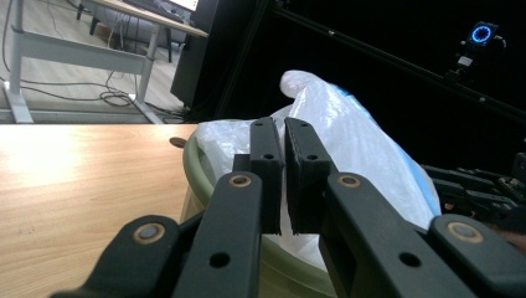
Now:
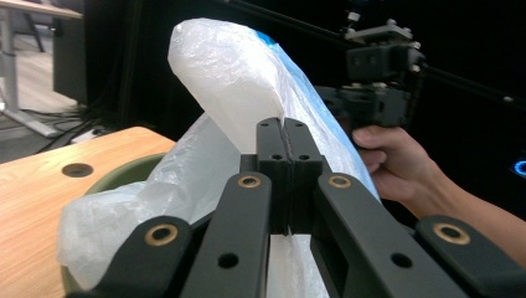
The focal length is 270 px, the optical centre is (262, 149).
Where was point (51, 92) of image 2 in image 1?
[168, 93]
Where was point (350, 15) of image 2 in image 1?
[461, 59]
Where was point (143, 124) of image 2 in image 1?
hidden
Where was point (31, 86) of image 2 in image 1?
[156, 86]
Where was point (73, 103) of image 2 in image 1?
[181, 105]
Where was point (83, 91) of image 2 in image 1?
[191, 96]
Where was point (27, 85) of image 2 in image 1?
[154, 85]
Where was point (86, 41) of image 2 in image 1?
[205, 55]
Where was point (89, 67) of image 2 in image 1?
[202, 77]
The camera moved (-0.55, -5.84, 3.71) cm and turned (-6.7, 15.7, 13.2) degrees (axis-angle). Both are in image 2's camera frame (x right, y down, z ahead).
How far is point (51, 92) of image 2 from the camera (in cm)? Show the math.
Same point in image 1: (168, 93)
Lens distortion: small
With the camera's turn undone = (168, 93) rotated by (6.7, -15.7, -13.2) degrees = (52, 85)
Disparity in y = 85 - 92 = -7 px, too small to triangulate
Depth by eye ≈ 210.3 cm
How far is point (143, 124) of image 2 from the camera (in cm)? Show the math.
Same point in image 1: hidden, so can't triangulate
Depth by eye ≈ 170.1 cm
